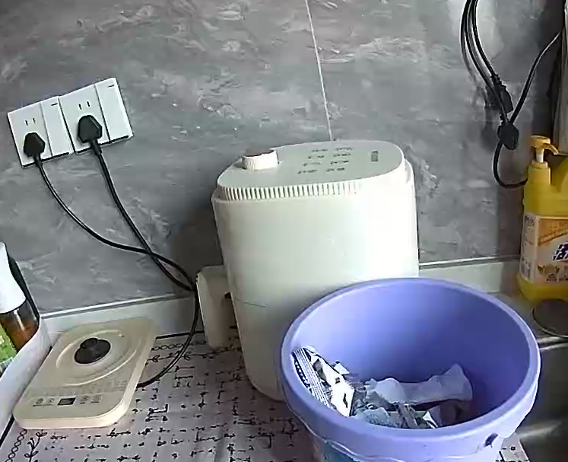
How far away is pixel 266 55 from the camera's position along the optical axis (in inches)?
22.68

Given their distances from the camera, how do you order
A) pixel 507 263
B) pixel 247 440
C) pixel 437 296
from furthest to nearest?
pixel 507 263
pixel 247 440
pixel 437 296

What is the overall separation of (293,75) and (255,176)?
0.674 ft

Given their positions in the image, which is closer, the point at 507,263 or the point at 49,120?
the point at 49,120

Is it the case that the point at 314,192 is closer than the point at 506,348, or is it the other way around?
the point at 506,348

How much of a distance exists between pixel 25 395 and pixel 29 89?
17.02 inches

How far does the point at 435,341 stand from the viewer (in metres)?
0.406

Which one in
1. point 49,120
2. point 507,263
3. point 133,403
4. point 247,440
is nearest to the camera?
point 247,440

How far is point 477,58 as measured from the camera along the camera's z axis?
0.563 meters

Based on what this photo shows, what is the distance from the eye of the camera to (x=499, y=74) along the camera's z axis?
0.574 meters

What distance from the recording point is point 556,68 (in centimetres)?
56.7

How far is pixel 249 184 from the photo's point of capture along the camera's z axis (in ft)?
1.416

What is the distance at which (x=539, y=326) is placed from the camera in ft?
1.874

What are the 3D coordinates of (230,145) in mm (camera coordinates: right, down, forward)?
(-68, -115, 617)

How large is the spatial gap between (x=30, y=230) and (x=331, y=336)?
0.509 m

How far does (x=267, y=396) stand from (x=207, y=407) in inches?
2.91

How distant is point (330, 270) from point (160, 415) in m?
0.279

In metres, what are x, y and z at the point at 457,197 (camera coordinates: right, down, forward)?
(0.250, -0.057, 0.645)

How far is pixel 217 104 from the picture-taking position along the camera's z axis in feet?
1.957

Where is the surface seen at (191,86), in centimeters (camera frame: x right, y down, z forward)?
(-11.4, -19.4, 58.7)

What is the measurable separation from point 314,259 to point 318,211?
4.6 cm

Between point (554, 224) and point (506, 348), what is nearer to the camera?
point (506, 348)

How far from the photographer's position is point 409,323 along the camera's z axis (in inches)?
16.17
